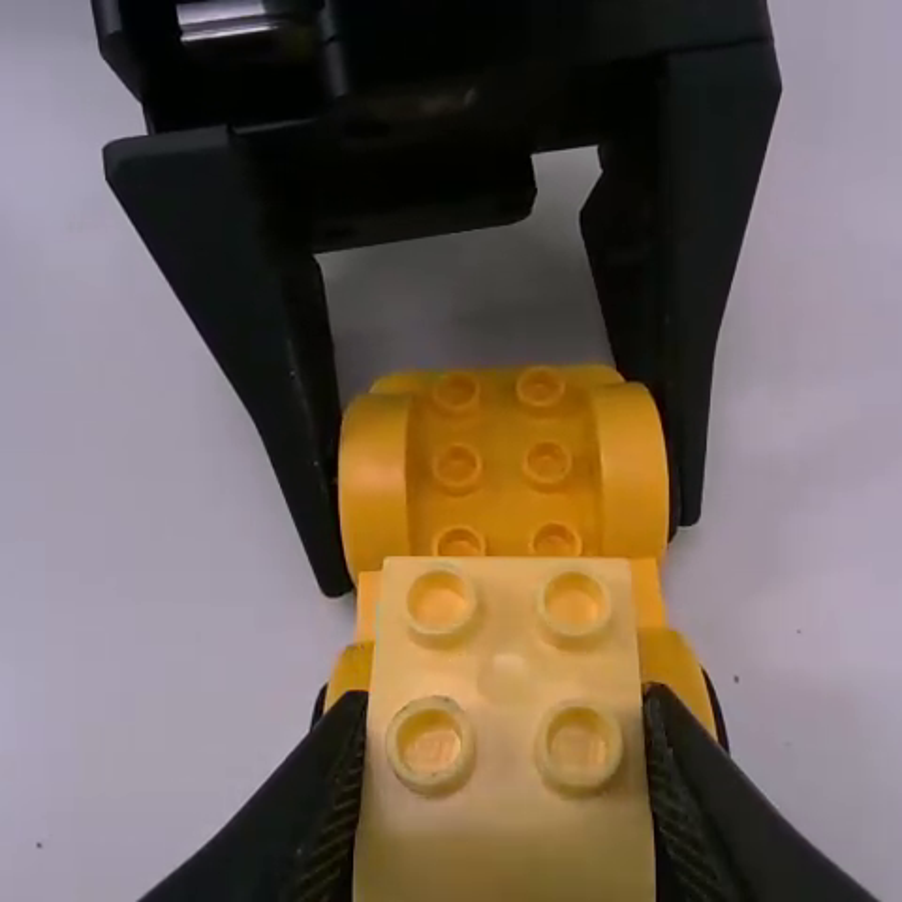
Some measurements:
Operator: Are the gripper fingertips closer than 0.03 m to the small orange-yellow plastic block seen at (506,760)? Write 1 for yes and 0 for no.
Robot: 1
